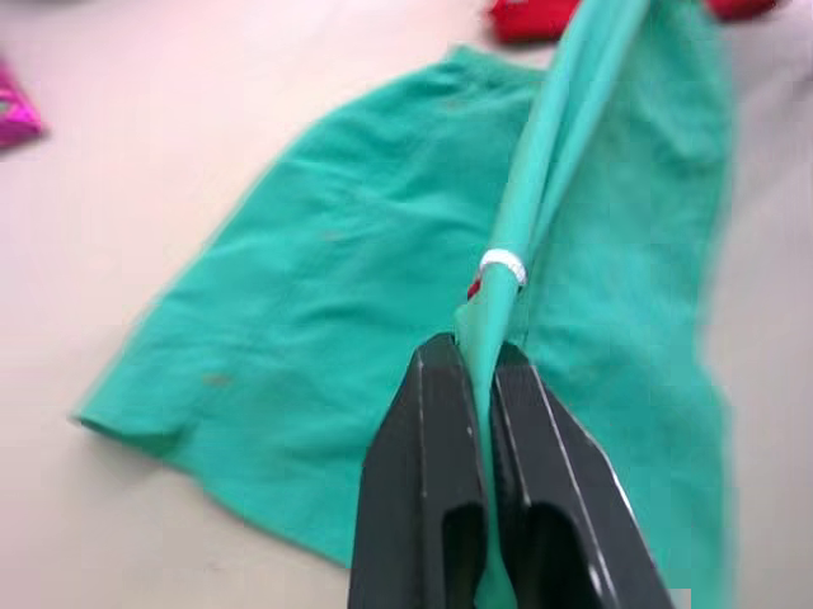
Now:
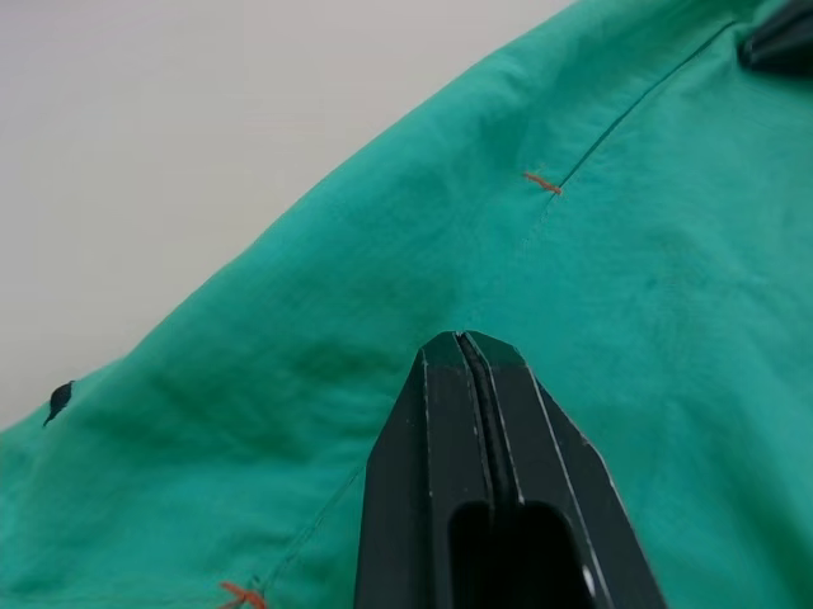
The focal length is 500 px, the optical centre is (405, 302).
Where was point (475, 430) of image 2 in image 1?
on the gripper
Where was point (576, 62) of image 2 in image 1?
[486, 211]
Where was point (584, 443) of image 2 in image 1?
on the gripper
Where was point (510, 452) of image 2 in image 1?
on the gripper
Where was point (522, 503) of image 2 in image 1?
on the gripper
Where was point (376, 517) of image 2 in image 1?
on the gripper
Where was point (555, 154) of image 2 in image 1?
hidden
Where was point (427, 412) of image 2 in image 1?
on the gripper
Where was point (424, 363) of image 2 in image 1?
on the gripper
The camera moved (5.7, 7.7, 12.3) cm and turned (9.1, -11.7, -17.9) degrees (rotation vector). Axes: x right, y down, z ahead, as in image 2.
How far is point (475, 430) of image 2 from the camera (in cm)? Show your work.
Same point in image 1: it moves with the camera, so can't triangulate
Depth ~ 6.5 cm
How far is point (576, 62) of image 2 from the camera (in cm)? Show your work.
Same point in image 1: (486, 211)
Lens distortion: small
Corrected for the turn = (486, 211) rotated by (-9.1, 11.7, 17.9) degrees = (606, 334)
Parallax in y = 334 - 62 = 272 px
Pixels from centre = 334 - 302 = 32 px
Depth = (focal length * move down - pixels from centre * move ahead) / parallax = (500 * 7.7 - 32 * 12.3) / 272 = (3850 - 393.6) / 272 = 3456.4 / 272 = 12.7 cm
